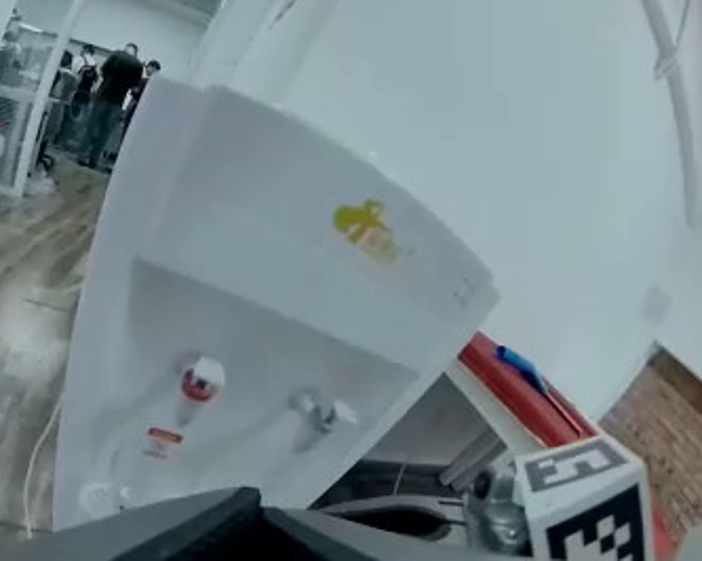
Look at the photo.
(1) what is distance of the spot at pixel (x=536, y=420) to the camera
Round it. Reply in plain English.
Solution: The spot at pixel (x=536, y=420) is at a depth of 43cm.
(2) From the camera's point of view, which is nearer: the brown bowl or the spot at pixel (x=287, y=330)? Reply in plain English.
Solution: I'd need a view that shows the brown bowl, and this one doesn't.
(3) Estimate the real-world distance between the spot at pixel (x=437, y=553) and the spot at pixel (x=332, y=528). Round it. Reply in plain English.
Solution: The straight-line distance between the spot at pixel (x=437, y=553) and the spot at pixel (x=332, y=528) is 3cm.
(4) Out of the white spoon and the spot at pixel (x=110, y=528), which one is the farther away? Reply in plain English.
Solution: I can't see the white spoon here.
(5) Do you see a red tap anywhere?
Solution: yes
